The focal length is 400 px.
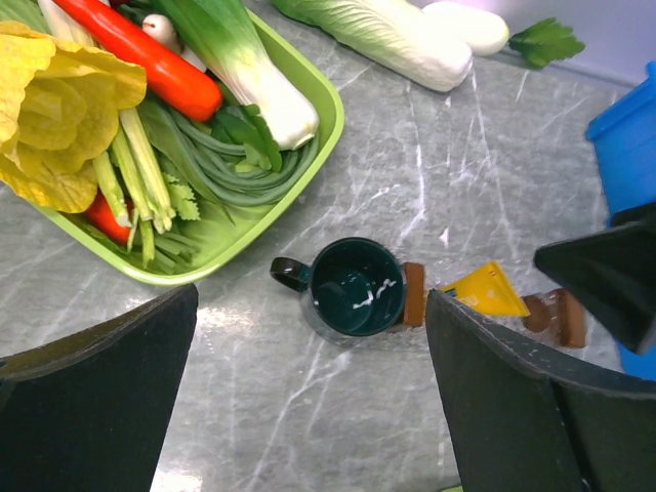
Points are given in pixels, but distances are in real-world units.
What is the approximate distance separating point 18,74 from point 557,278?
13.96 inches

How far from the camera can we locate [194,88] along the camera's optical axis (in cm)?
38.8

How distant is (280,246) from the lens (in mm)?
440

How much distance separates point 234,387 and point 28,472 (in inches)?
13.31

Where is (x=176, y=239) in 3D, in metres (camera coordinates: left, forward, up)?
(0.145, 0.388, 0.009)

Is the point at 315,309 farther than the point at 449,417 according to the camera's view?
Yes

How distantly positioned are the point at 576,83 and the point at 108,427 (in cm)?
72.5

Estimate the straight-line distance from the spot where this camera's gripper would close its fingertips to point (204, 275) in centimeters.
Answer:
21.0

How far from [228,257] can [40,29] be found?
0.894 feet

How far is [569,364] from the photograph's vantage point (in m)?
0.08

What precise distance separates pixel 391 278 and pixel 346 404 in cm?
13.9

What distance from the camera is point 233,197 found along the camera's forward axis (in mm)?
405

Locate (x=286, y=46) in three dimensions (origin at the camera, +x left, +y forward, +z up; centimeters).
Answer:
(4.2, 41.8, 21.2)

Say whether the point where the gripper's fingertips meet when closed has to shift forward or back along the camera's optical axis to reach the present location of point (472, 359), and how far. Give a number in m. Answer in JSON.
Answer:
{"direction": "back", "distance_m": 0.048}

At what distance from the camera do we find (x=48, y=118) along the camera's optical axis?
30.1cm

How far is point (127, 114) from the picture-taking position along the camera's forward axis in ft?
1.19

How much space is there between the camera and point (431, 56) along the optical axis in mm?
484

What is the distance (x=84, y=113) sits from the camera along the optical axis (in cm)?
32.7

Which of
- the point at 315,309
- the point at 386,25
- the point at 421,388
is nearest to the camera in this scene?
the point at 315,309

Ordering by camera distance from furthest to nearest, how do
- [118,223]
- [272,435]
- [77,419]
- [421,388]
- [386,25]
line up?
[386,25] → [421,388] → [272,435] → [118,223] → [77,419]

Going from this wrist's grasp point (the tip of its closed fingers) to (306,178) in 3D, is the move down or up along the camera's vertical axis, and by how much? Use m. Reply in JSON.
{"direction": "up", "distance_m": 0.083}

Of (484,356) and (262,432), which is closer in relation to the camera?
(484,356)

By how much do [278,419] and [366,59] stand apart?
1.492 feet

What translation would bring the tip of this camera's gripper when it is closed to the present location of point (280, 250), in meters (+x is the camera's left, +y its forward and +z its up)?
(0.045, 0.290, 0.015)

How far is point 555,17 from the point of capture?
1.802 feet

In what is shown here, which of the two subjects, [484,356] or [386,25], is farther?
[386,25]

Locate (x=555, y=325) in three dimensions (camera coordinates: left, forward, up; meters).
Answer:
(-0.230, 0.401, -0.078)
